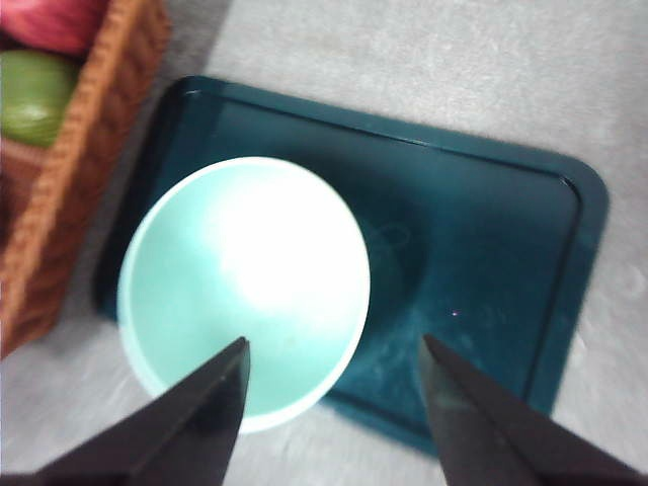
The distance separating the basket seen at (71, 182) and the dark rectangular plate seen at (486, 254) is roughly 9 inches.
The basket seen at (71, 182) sits 10 inches from the camera.
The camera is separated from the teal bowl seen at (244, 285) by 10 inches.
A straight line from the red fruit seen at (51, 20) to the teal bowl seen at (244, 285) would be 7 inches long.
The green fruit seen at (35, 96) has a depth from the camera of 10 inches.
The real-world distance between the green fruit seen at (35, 96) and the point at (288, 292) is approximately 7 inches.
